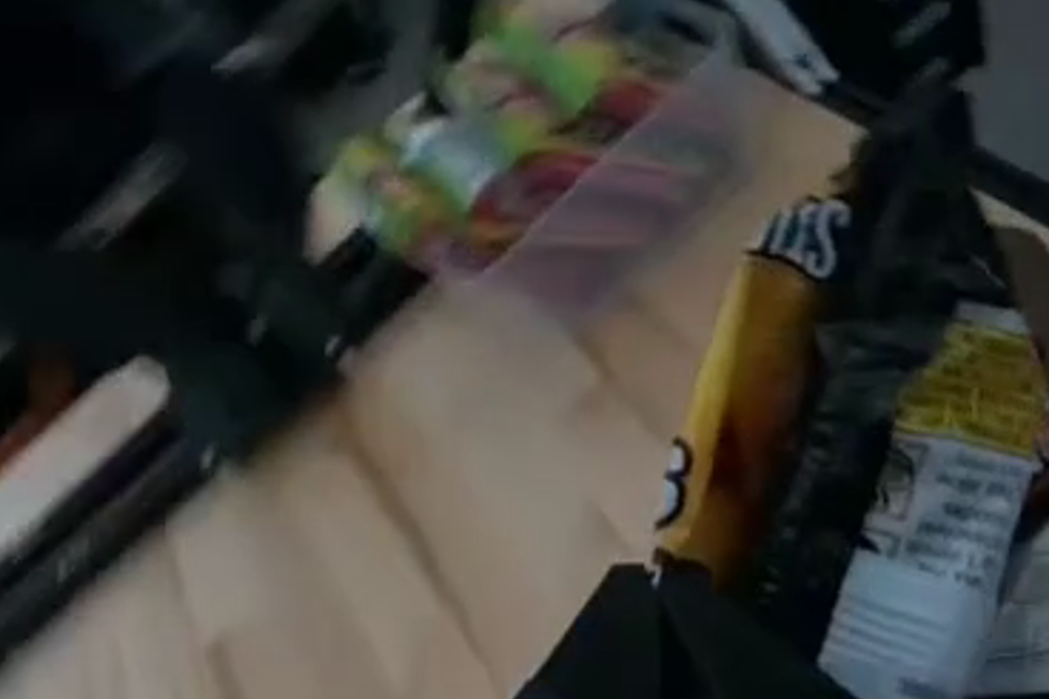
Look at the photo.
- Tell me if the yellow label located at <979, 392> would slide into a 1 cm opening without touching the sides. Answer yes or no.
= no
